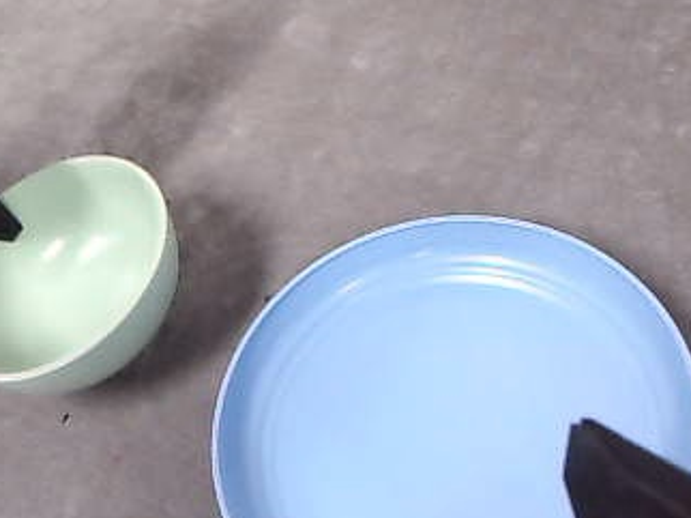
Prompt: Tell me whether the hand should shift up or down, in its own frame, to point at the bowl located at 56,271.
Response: down

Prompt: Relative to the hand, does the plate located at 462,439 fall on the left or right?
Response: right

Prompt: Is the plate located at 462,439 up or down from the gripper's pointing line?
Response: down

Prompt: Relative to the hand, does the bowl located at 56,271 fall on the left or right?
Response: left

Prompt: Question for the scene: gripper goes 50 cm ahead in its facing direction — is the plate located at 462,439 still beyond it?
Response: No.

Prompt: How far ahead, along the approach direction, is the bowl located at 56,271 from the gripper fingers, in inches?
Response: 15.1

